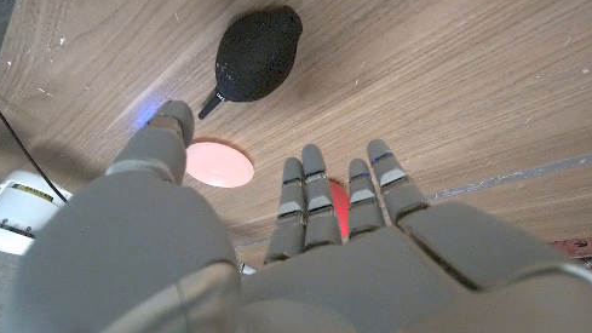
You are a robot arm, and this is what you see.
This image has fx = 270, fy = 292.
Comparing how far the wooden counter at pixel column 477, row 64 and the bulb-shaped air blower at pixel column 258, row 51 are from the camera, the nearer is the bulb-shaped air blower.
Along the camera's viewing axis, pixel column 556, row 210 is 42.2 cm out.
Measured from the camera, the farther of pixel column 348, row 12 and pixel column 389, row 126 is pixel column 389, row 126.
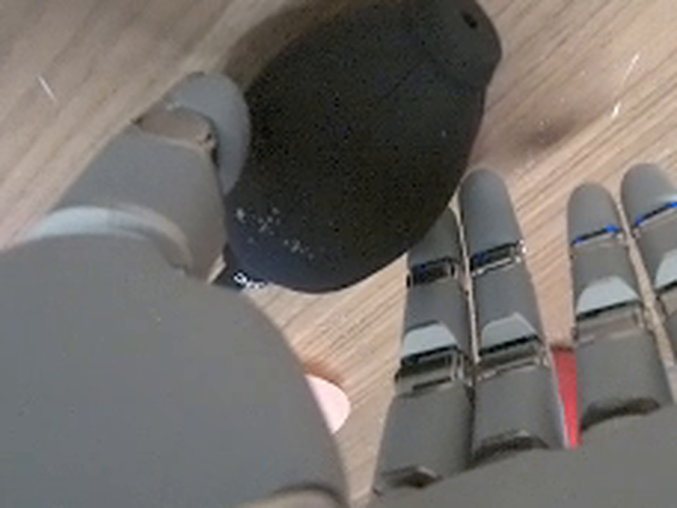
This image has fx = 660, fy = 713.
Comparing how far pixel column 417, row 108 and pixel column 541, row 13 are from the camera, the nearer is pixel column 417, row 108.
Along the camera's viewing axis, pixel column 414, row 87 is 13.6 cm out.
Measured from the camera, the farther of pixel column 396, row 206 and pixel column 613, row 155 is pixel column 613, row 155.
